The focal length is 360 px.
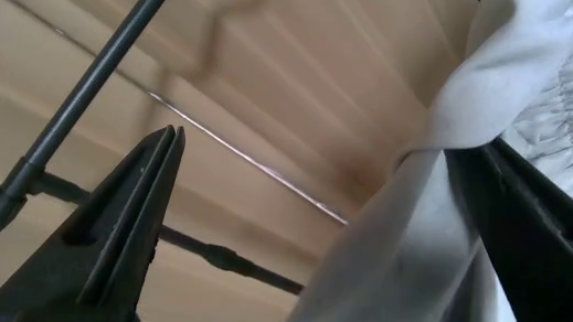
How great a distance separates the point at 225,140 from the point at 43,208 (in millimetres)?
284

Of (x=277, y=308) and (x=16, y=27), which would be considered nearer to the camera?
(x=16, y=27)

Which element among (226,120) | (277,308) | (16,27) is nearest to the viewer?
(16,27)

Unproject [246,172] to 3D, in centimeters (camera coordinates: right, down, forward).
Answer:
(-7.4, 2.0, 66.9)

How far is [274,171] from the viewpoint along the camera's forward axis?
70.4cm

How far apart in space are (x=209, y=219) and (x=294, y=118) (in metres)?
0.26

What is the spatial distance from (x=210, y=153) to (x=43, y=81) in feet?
0.85

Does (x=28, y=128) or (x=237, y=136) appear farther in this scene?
(x=237, y=136)

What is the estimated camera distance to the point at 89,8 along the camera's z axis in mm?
488

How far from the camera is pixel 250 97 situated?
633 millimetres

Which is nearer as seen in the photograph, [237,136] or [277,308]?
[237,136]

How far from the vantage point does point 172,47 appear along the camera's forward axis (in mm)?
553

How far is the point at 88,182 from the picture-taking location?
0.56 metres

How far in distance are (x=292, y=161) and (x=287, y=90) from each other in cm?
14.5

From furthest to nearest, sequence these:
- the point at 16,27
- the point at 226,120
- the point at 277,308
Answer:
the point at 277,308 > the point at 226,120 > the point at 16,27

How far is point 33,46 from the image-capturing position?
469 mm

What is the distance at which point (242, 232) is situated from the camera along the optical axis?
0.76 metres

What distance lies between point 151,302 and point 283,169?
1.159ft

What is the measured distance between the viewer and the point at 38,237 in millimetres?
529

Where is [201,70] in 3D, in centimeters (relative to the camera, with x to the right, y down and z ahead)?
(-13.8, -14.8, 57.8)

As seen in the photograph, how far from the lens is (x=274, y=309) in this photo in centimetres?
89.4

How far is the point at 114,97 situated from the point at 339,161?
475mm

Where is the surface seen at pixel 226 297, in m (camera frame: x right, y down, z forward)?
(-0.126, 0.288, 0.770)
